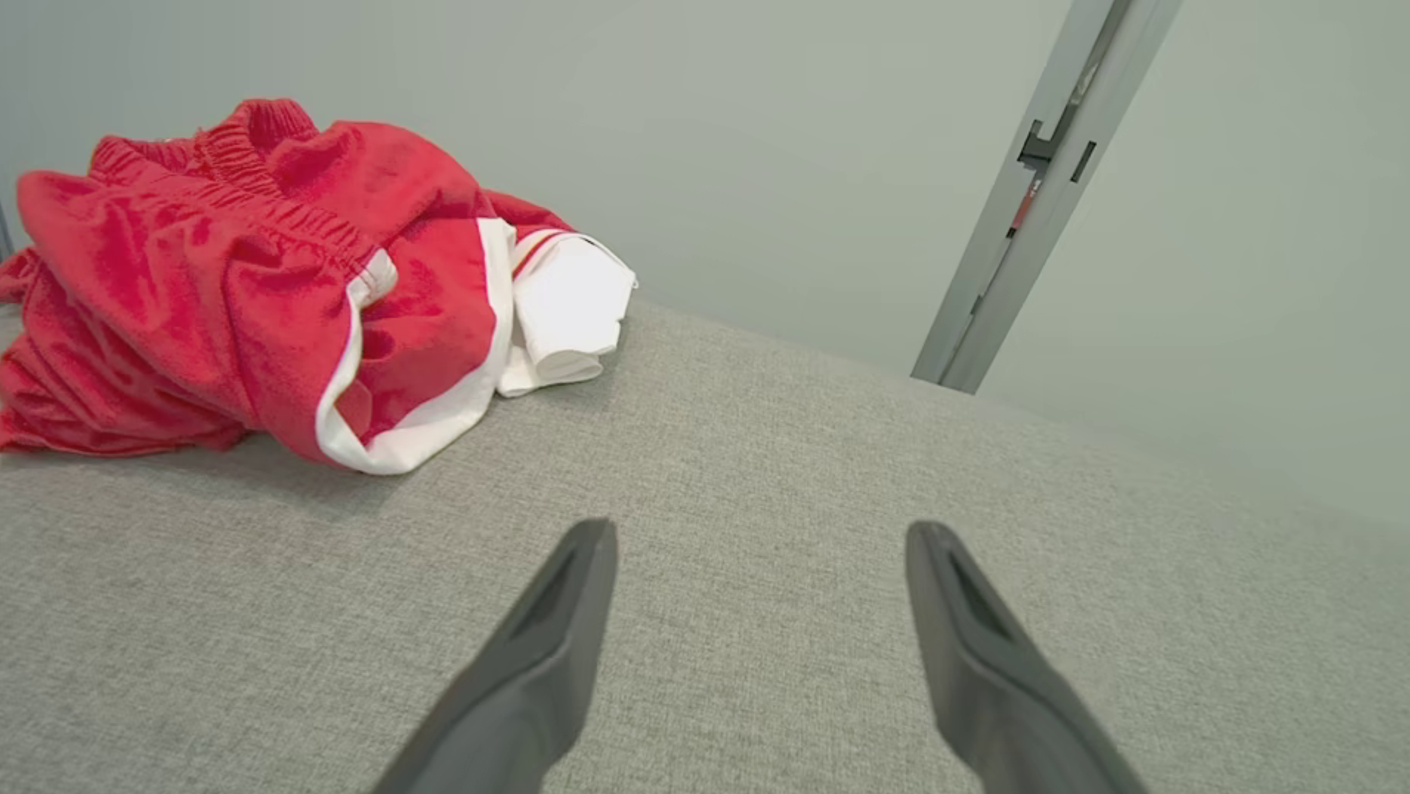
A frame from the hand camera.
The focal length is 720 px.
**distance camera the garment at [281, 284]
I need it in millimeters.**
It's roughly 214 mm from the lens.

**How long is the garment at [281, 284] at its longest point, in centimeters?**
Maybe 27.8 cm.

